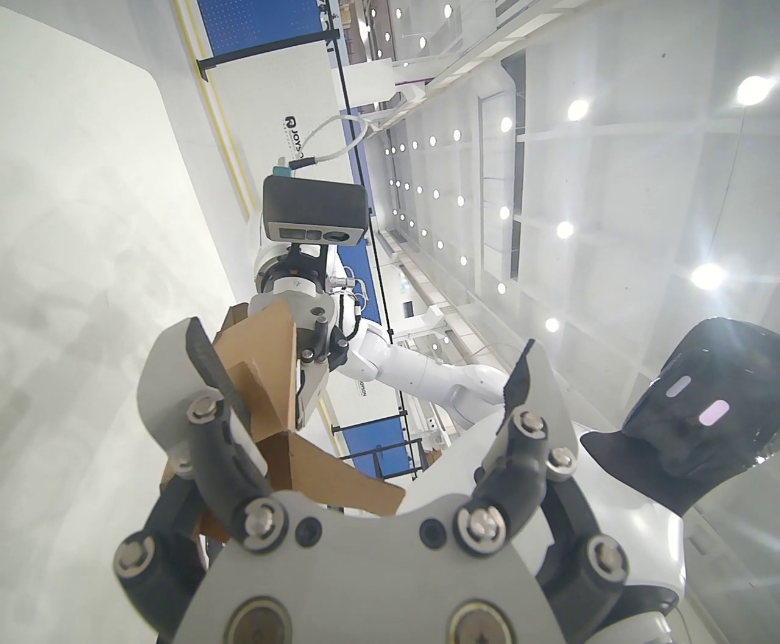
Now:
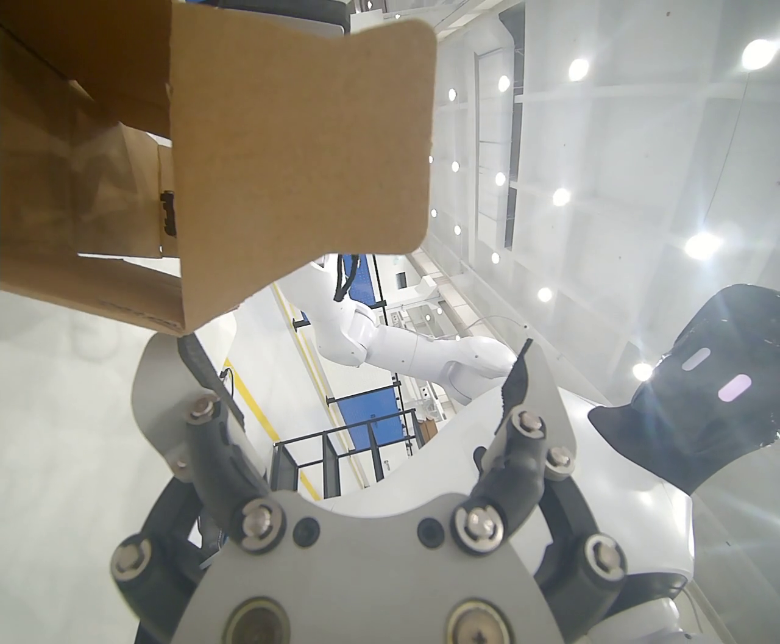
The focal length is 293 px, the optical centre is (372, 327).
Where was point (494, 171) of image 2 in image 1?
[498, 205]
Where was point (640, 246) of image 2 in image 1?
[645, 277]
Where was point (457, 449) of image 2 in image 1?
[459, 470]
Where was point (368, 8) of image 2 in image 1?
[378, 57]
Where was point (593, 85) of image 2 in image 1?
[593, 124]
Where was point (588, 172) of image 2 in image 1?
[591, 206]
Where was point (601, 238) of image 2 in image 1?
[606, 269]
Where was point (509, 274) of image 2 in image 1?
[516, 304]
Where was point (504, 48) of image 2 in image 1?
[506, 92]
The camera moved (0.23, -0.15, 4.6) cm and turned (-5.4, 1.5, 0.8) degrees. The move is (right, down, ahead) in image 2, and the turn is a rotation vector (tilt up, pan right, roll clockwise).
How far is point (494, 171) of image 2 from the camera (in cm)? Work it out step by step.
Same point in image 1: (498, 205)
Lens distortion: small
Corrected for the turn = (498, 205) rotated by (5.4, -1.5, -0.8) degrees = (493, 171)
Disparity in x = 493 - 494 = -1 px, too small to triangulate
Estimated depth: about 472.6 cm
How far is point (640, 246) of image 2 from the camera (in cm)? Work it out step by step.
Same point in image 1: (645, 277)
Lens distortion: too large to triangulate
Estimated depth: about 294.1 cm
